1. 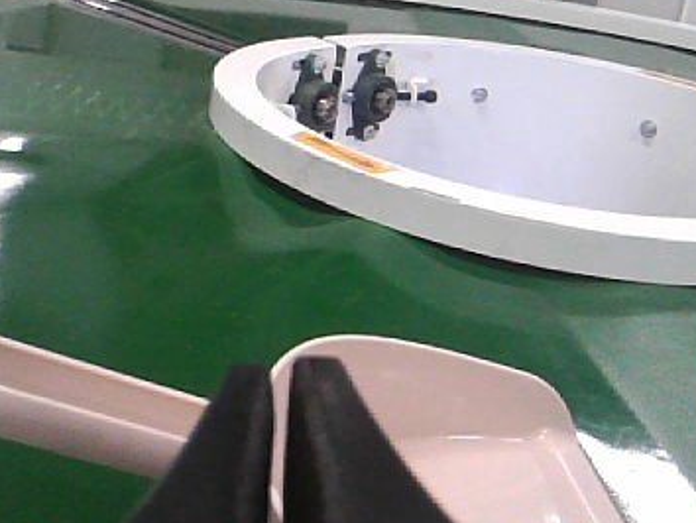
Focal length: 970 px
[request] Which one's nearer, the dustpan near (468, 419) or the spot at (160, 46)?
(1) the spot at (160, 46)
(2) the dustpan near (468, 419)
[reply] 2
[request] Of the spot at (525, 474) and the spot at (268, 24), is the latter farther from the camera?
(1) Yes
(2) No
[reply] 1
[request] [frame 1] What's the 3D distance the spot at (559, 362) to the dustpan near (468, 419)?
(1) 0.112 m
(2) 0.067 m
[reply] 1
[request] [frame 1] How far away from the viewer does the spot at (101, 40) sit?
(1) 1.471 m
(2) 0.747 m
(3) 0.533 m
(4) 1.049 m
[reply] 4
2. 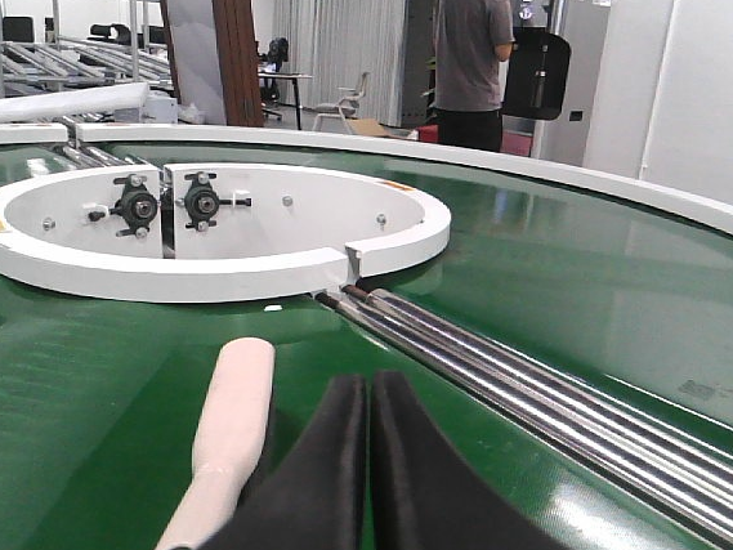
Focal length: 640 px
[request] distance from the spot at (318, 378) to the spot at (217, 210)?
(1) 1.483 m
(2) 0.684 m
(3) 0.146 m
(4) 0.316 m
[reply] 2
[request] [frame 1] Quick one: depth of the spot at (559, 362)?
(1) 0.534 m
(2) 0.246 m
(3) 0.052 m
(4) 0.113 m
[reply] 1
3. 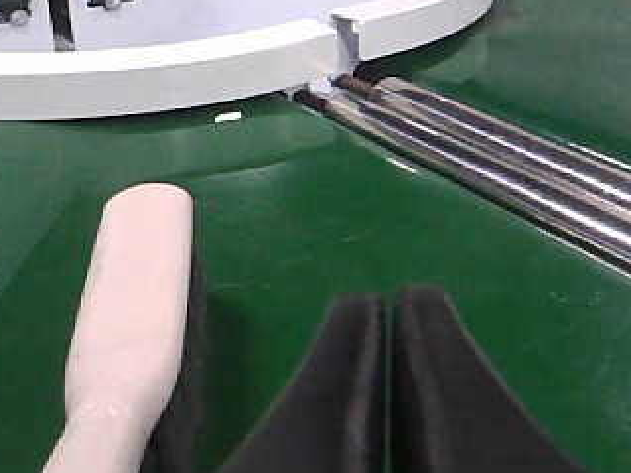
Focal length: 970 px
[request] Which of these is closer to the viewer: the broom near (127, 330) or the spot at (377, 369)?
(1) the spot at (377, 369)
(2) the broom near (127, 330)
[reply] 1
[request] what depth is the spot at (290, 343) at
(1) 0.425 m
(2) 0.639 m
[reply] 1
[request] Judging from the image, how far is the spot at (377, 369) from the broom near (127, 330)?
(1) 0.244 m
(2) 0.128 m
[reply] 1
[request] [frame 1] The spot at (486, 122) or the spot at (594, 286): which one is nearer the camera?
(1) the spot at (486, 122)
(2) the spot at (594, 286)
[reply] 2
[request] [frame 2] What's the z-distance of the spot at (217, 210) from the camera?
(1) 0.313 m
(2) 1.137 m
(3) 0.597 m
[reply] 2
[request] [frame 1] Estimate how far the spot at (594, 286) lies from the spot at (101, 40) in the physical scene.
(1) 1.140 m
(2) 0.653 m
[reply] 2
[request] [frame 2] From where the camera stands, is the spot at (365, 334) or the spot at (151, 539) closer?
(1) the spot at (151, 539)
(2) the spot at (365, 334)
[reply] 1
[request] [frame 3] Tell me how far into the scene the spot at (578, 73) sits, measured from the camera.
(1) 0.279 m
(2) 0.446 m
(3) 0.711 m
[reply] 3
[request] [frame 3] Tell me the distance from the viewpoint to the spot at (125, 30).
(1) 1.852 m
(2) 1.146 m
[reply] 2
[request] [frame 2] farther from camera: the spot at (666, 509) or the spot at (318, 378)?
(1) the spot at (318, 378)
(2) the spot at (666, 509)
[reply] 1
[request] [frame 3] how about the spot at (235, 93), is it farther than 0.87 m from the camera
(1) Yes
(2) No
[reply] 2
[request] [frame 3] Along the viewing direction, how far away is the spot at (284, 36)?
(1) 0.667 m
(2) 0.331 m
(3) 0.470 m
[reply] 1
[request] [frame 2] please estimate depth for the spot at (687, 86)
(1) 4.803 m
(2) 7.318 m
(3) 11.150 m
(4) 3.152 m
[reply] 4
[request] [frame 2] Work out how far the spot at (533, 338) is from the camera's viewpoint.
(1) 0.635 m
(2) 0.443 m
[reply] 1
